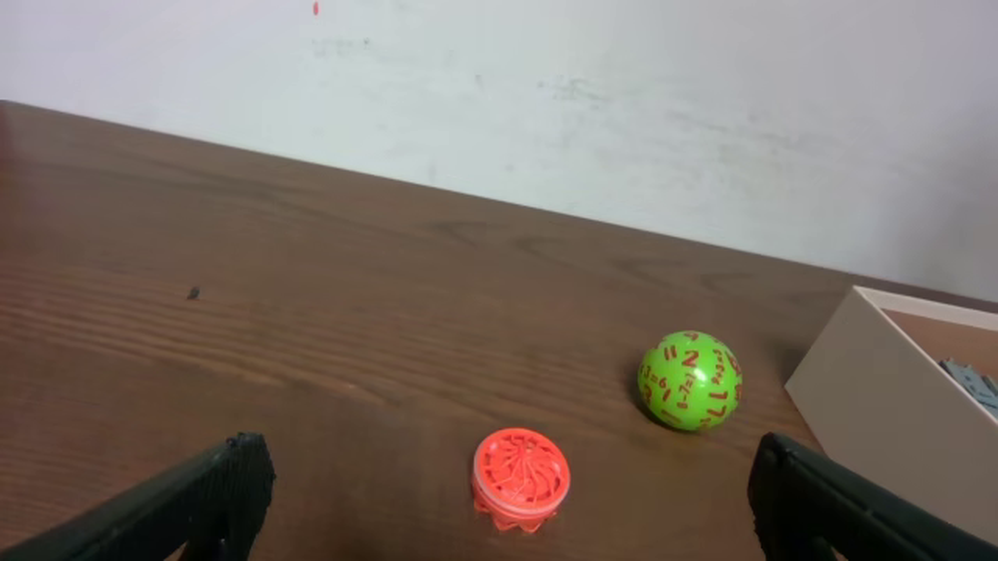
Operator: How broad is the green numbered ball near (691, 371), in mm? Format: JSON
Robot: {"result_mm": 64}
